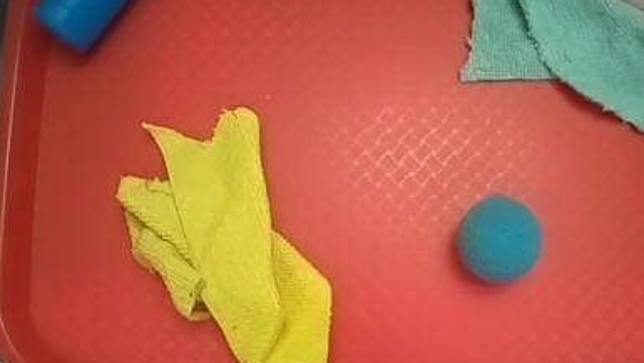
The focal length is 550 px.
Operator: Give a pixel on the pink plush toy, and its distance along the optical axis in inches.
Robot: not found
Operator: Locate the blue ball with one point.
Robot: (499, 241)
